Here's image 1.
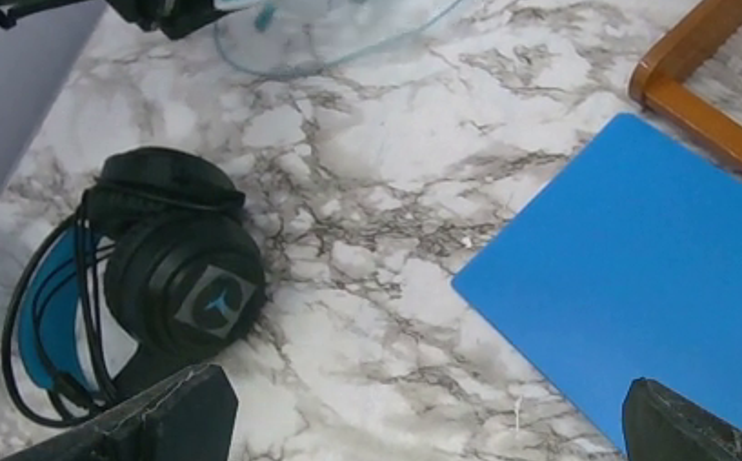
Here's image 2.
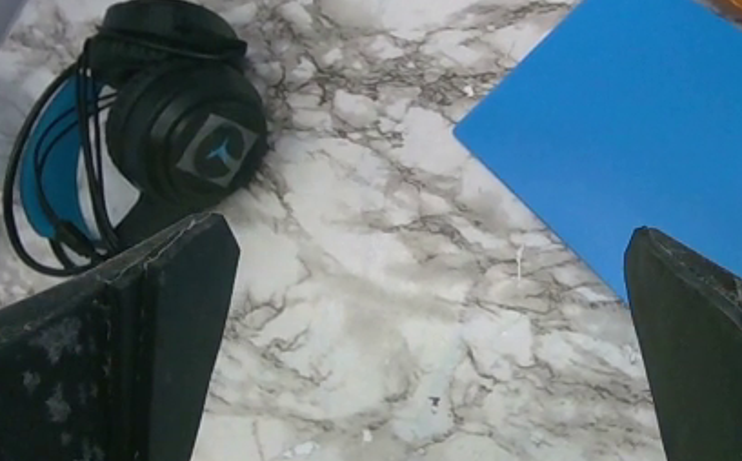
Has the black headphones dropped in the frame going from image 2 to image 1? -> yes
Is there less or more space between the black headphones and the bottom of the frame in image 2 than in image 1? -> more
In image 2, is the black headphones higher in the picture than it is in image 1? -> yes
